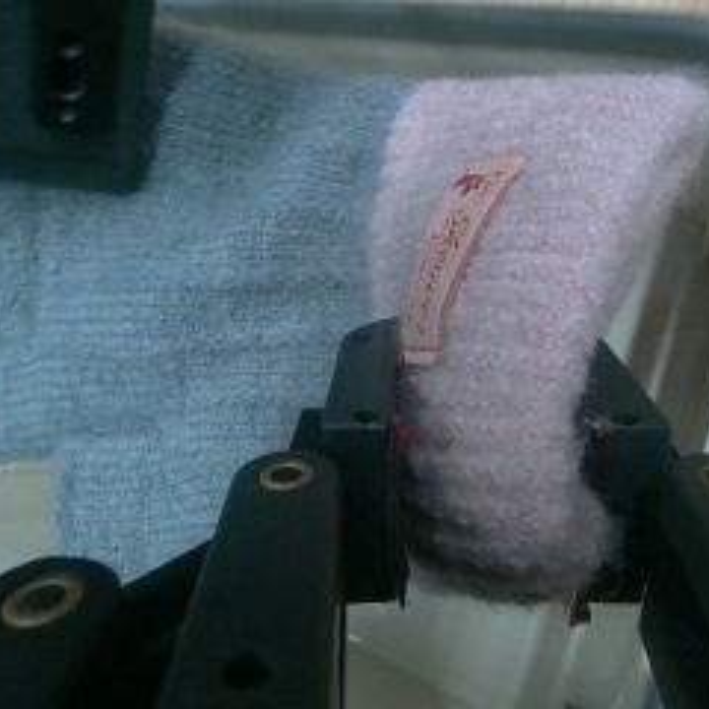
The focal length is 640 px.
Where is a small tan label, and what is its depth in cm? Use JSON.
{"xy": [456, 258], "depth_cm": 9.4}
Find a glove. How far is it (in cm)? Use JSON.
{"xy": [119, 311], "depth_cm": 12.5}
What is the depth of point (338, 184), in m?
0.131
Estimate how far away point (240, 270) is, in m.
0.130
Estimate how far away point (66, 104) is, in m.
0.087
